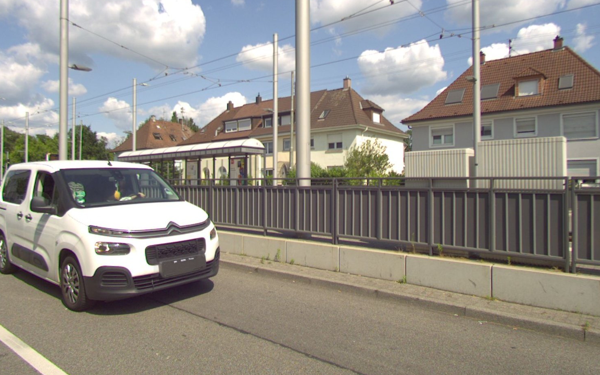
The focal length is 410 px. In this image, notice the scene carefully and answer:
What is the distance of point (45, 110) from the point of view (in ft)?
81.5

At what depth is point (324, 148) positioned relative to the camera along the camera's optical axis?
37517mm

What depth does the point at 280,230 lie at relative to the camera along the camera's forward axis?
6660 mm

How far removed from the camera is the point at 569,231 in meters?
4.29

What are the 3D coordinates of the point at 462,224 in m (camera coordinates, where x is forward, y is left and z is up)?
(4.98, -1.92, -0.43)

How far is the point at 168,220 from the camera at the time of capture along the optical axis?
15.5 ft

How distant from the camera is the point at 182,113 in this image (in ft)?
214

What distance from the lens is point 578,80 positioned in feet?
89.3

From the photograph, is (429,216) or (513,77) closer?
(429,216)

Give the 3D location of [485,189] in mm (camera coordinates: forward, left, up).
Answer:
(4770, -2105, -21)

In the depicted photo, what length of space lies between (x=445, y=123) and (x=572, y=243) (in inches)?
1110

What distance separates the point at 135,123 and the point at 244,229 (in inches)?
987

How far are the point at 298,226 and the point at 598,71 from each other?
2911cm

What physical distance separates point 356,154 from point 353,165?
1.00 meters

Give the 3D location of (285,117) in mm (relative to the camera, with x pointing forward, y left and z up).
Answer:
(41510, 1563, 6997)

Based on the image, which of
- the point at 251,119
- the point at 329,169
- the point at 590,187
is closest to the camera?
the point at 590,187

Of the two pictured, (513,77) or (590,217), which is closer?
(590,217)

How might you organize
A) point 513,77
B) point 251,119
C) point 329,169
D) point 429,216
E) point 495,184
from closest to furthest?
point 495,184 < point 429,216 < point 513,77 < point 329,169 < point 251,119

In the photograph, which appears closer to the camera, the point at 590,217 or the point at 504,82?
the point at 590,217

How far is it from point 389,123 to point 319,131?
9202 mm

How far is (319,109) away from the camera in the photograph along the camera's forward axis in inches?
1607

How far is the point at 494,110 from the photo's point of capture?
28.3 meters

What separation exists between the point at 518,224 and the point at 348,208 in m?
2.14
